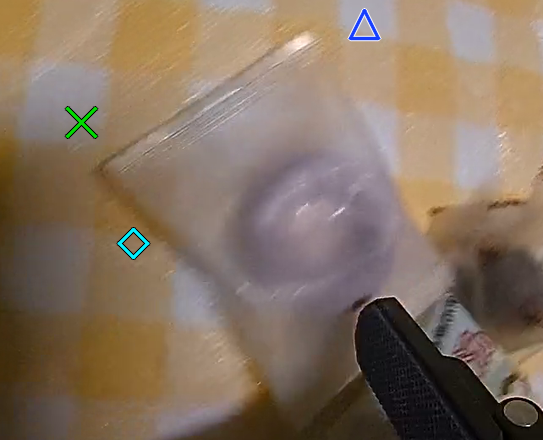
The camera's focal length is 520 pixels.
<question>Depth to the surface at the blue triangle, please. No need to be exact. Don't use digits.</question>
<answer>Sixteen centimetres</answer>
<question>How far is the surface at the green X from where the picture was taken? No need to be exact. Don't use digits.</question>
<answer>Fourteen centimetres</answer>
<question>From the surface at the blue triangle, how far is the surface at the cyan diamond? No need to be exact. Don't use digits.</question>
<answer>Ten centimetres</answer>
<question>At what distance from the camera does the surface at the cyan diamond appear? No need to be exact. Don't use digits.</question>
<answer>Fourteen centimetres</answer>
